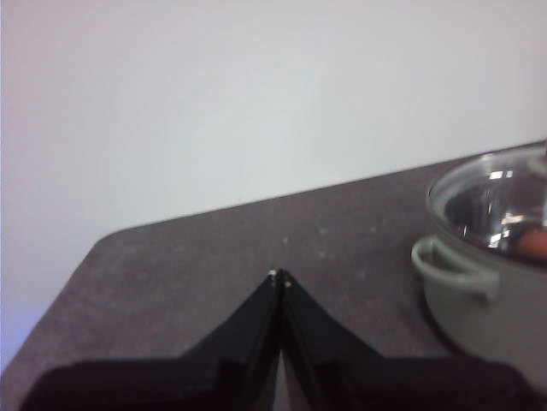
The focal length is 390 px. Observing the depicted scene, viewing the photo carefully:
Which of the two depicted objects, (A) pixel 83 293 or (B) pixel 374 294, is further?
(A) pixel 83 293

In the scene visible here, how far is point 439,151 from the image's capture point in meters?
0.864

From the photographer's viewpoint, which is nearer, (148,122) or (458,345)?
(458,345)

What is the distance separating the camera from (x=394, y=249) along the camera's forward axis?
0.575 metres

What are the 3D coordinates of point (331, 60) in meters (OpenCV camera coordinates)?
(0.099, -0.280, 0.750)

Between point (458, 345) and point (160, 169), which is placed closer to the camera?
point (458, 345)

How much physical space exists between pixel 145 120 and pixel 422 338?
61.7cm

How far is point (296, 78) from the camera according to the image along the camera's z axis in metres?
0.756

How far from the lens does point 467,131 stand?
2.791 ft

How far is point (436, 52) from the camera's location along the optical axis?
766 mm

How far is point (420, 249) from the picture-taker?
13.46 inches

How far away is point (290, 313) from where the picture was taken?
0.100 metres

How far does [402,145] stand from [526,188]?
0.437 m

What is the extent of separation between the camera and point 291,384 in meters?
0.102

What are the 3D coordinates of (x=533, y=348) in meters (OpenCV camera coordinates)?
(0.188, 0.106, 0.288)

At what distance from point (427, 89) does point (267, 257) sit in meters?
0.487

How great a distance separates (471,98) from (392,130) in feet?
0.569
